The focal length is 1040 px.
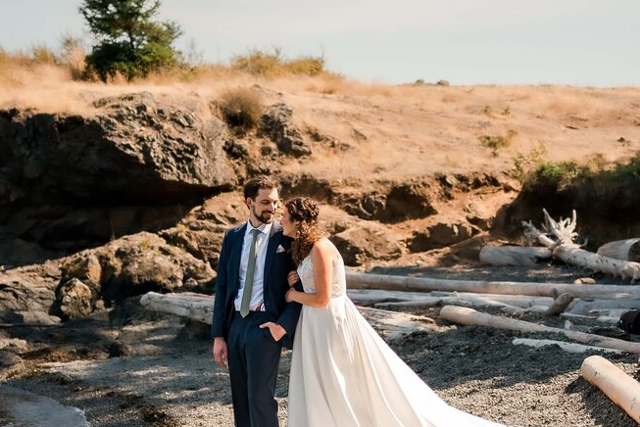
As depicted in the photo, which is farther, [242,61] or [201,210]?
[242,61]

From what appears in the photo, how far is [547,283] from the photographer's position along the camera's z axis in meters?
17.3

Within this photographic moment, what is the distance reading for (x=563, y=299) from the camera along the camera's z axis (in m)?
14.4

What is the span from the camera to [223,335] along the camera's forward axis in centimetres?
791

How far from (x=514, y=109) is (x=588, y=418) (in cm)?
3035

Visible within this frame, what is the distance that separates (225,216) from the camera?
26432 mm

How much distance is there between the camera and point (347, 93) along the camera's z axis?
3598 cm

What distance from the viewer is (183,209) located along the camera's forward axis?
26944mm

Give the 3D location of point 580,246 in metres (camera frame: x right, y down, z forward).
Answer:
(5.68, 0.71, 22.44)

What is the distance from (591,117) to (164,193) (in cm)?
1770

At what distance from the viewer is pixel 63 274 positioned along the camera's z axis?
24.0m

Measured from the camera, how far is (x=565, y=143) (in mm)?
32344

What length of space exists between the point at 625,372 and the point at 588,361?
0.45 m

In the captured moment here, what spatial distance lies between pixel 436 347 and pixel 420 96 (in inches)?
1034

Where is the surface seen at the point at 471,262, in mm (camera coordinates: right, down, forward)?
(3524, 1147, 23981)

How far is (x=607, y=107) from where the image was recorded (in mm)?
39022

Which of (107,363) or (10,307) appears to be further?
(10,307)

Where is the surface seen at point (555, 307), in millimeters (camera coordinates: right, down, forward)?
(3290, 1308, 14446)

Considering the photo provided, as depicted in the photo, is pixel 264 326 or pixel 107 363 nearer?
pixel 264 326

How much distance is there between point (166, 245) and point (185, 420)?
12.6 m

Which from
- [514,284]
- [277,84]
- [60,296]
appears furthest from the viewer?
[277,84]

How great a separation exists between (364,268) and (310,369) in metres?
15.7

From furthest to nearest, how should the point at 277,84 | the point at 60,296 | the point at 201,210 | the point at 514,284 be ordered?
1. the point at 277,84
2. the point at 201,210
3. the point at 60,296
4. the point at 514,284
